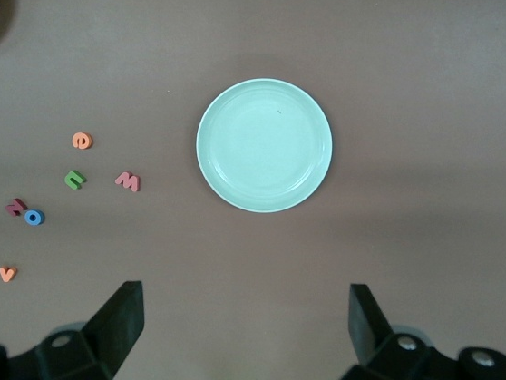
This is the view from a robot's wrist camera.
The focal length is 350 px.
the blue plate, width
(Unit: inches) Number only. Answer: 7.8
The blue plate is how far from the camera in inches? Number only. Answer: 20.9
